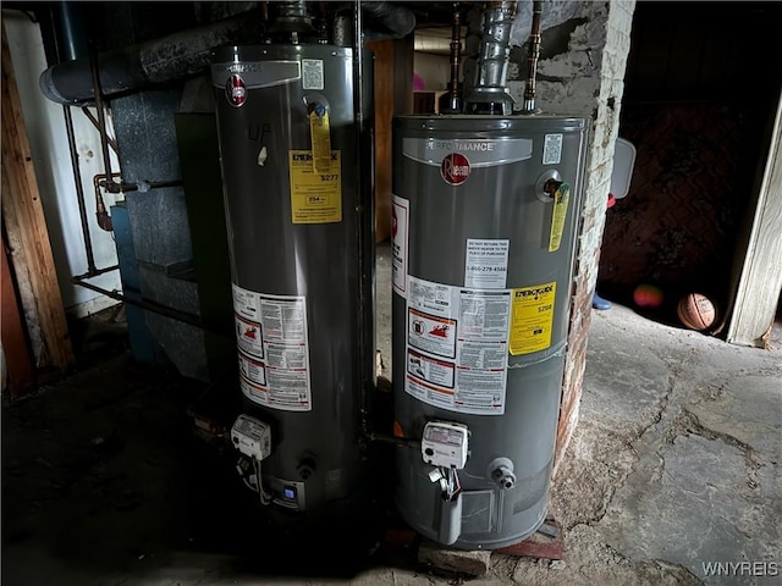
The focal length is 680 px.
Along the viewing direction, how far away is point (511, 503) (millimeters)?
~1872 mm.

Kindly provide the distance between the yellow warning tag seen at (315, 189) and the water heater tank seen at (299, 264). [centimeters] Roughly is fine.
~20 cm.

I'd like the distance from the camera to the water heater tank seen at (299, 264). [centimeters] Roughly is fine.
~182 cm.

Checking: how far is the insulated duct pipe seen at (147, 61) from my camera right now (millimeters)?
~2245 mm.

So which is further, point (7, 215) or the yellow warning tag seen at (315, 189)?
Point (7, 215).

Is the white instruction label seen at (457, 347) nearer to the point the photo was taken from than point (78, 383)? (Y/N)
Y.

